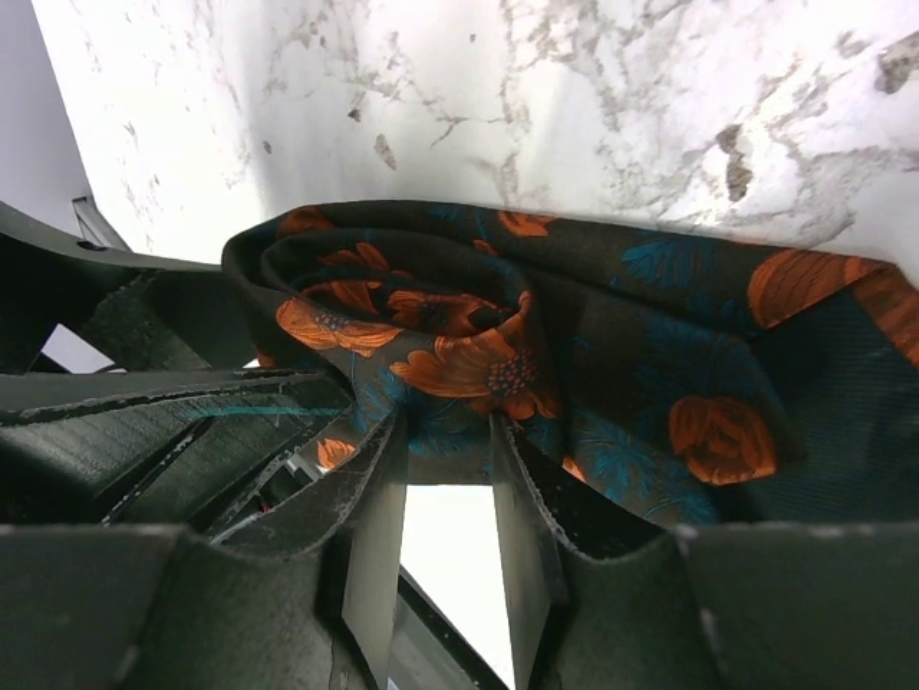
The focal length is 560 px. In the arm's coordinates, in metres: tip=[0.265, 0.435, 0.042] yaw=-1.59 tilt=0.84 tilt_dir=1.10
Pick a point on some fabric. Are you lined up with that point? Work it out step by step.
Fabric: at (600, 334)
Spot straight below the gripper: (449, 424)
Offset right in the picture ≈ 0.028 m
Offset up in the picture ≈ 0.031 m
Picture right, in the arm's axes = (cos(yaw), sin(yaw)) = (cos(-1.59), sin(-1.59)) = (-0.019, -1.000)
Picture up, in the arm's axes = (-sin(yaw), cos(yaw)) = (1.000, -0.019)
Move = offset right × picture right + offset up × picture up = 0.028 × (-0.019, -1.000) + 0.031 × (1.000, -0.019) = (0.030, -0.029) m
Target = tip + move = (0.265, 0.435) + (0.030, -0.029) = (0.295, 0.406) m
Length of the move = √(0.030² + (-0.029)²) = 0.042 m
Lined up (within 0.02 m)? 0.042 ≥ 0.02, so no
